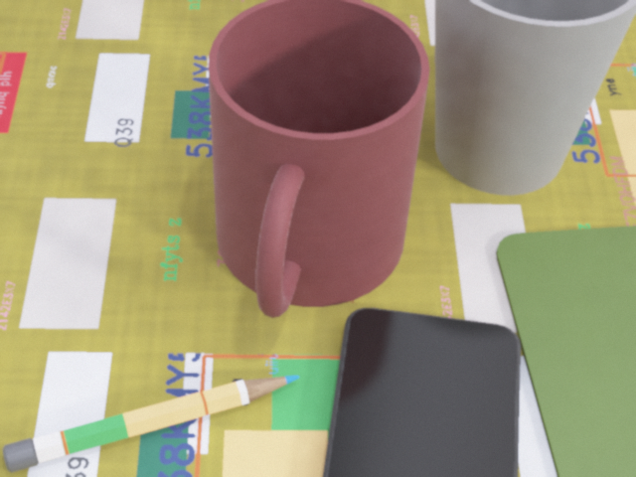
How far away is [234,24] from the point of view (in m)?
0.436

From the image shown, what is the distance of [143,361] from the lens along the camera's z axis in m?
0.450

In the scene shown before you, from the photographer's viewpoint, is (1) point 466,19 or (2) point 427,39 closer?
(1) point 466,19

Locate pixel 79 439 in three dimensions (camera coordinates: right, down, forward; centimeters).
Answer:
(-8.9, 7.5, 41.5)

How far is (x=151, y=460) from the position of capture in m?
0.421

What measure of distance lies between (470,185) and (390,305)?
8.1 cm

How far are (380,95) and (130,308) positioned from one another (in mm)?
138

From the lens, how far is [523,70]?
0.447m

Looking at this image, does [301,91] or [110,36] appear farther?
[110,36]

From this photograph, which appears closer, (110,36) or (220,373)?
(220,373)

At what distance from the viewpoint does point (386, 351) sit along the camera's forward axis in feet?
1.469

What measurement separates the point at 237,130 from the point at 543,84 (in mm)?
131

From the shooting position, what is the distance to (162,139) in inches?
20.97

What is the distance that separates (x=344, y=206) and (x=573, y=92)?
0.114m

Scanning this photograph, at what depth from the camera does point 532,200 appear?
0.516 m

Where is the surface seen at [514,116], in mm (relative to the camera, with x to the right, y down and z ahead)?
(83, -51, 471)

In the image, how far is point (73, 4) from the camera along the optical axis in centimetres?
59.6
